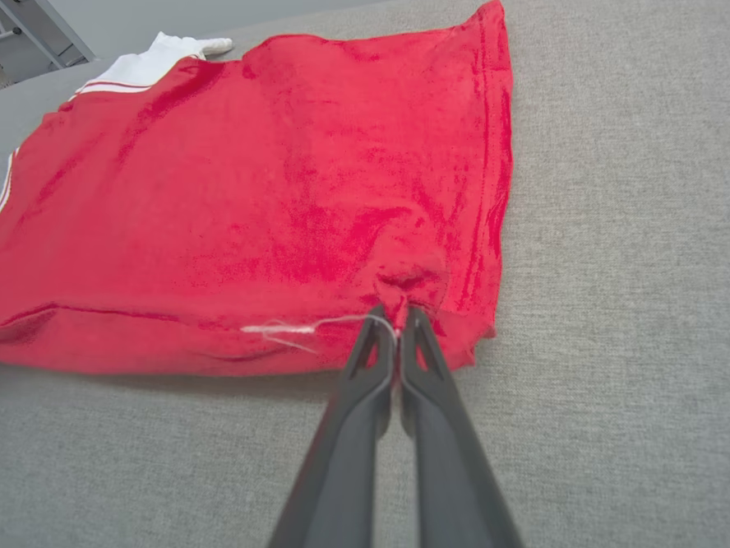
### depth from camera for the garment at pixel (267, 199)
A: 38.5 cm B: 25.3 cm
B

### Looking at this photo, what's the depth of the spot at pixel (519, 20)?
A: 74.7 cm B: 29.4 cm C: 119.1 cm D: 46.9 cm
B

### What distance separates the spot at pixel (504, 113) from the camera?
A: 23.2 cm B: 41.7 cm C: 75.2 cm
A

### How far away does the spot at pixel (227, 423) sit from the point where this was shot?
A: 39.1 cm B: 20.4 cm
B

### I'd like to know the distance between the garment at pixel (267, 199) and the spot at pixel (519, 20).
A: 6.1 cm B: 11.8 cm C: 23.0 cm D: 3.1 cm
C

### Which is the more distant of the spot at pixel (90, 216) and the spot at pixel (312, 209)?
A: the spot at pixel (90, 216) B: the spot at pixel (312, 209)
A

